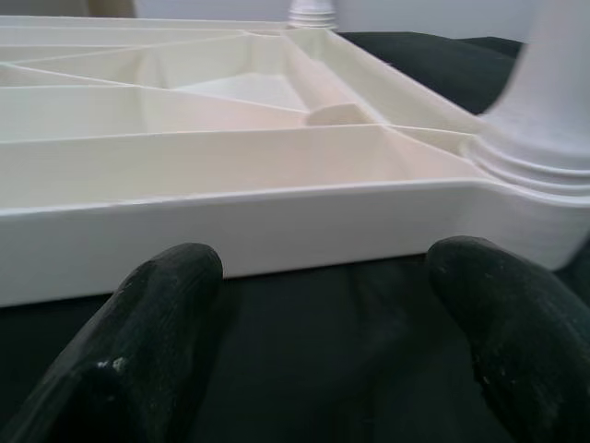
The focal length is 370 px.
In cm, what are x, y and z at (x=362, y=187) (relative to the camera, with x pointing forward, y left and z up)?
(11.3, -2.0, 0.9)

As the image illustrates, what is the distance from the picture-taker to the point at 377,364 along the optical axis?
10.5 centimetres

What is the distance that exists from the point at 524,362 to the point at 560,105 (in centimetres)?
8.9

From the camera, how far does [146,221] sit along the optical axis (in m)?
0.10

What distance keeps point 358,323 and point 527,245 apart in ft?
0.22

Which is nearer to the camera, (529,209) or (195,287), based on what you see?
(195,287)

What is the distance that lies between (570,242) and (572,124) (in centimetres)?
4.0

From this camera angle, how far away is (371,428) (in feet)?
0.29

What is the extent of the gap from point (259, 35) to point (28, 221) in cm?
27.5

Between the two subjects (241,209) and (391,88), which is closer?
(241,209)

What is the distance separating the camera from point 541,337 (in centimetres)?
6.1

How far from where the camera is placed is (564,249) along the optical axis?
0.13 m

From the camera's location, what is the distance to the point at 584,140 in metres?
0.11

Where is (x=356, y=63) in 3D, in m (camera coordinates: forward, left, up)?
(0.278, -0.046, 0.115)

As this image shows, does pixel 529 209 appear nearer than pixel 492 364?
No

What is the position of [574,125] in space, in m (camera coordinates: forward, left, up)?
(0.113, -0.085, 0.028)

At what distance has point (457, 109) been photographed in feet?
0.56

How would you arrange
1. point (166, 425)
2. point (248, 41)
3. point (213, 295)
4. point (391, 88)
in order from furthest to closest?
point (248, 41)
point (391, 88)
point (213, 295)
point (166, 425)

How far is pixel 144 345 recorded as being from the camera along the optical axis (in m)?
0.06

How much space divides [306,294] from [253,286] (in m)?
0.02

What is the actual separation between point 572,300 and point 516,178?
0.228 feet

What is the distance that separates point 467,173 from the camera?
129mm

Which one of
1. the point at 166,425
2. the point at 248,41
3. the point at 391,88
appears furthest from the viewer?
the point at 248,41
